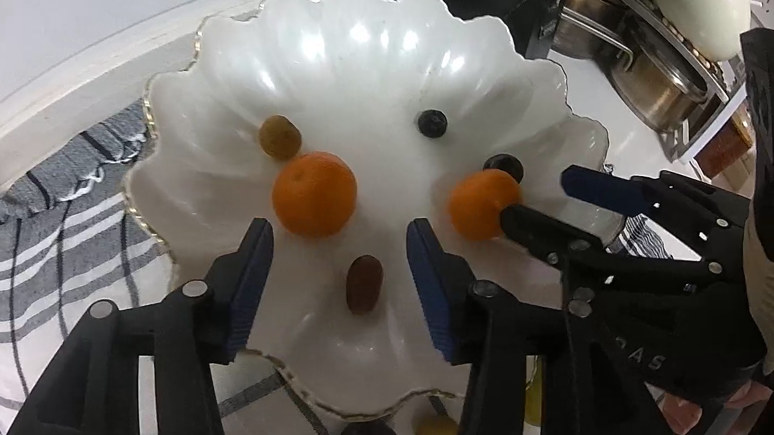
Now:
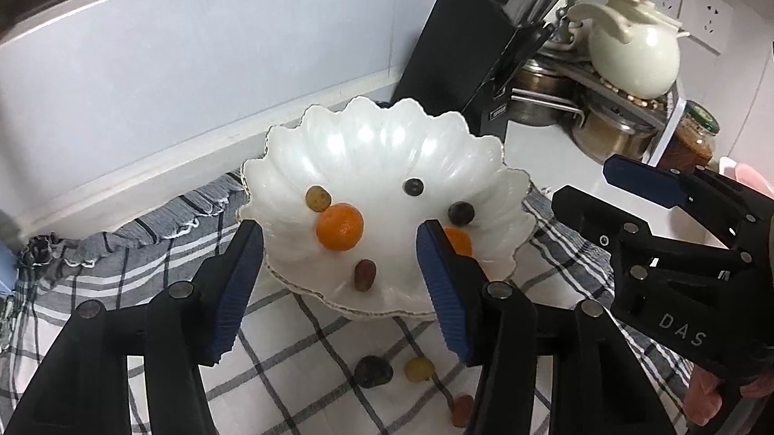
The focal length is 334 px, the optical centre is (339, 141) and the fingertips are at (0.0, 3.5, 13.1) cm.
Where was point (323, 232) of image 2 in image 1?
[288, 202]
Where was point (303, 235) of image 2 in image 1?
[252, 204]
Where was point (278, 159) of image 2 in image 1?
[215, 68]
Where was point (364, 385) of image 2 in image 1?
out of view
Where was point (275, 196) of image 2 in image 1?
[203, 134]
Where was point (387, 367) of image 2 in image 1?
out of view
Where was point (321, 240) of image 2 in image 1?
[283, 216]
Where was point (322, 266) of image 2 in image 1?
[286, 261]
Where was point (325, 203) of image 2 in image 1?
[291, 148]
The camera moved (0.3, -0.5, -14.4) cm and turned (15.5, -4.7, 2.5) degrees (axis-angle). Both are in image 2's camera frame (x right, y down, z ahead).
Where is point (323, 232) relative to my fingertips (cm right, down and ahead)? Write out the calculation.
In image 1: (288, 202)
Lens distortion: small
With the camera's turn undone = (288, 202) rotated by (-15.5, 4.7, -2.5) degrees = (317, 304)
Shift in y = 304 - 232 = 72 px
Pixels from centre = 304 - 141 = 163 px
Depth = (focal length * move down - pixels from centre * move ahead) / shift = (334 * (-0.5) - 163 * (-14.4)) / 72 = (-167 - (-2347.2)) / 72 = 2180.2 / 72 = 30.3 cm
Right of the camera: about -1.5 cm
Down from the camera: about 8.5 cm
Offset = (right, down, depth) - fingertips = (-1.5, 8.5, 30.3) - (0.0, 3.5, 13.1) = (-1.5, 5.0, 17.2) cm
Would closing now pinch that exact spot? no
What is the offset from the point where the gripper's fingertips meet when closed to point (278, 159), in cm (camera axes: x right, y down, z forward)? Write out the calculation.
In image 1: (215, 68)
Lens distortion: too large to triangulate
Estimated depth: about 35.5 cm
Right of the camera = (x - centre x) * depth / focal length = (278 - 339) * 35.5 / 334 = -6.5 cm
Down from the camera = (y - centre y) * depth / focal length = (159 - 141) * 35.5 / 334 = 1.9 cm
Offset = (right, down, depth) - fingertips = (-6.5, 1.9, 35.5) - (0.0, 3.5, 13.1) = (-6.5, -1.6, 22.4) cm
Would closing now pinch that exact spot? no
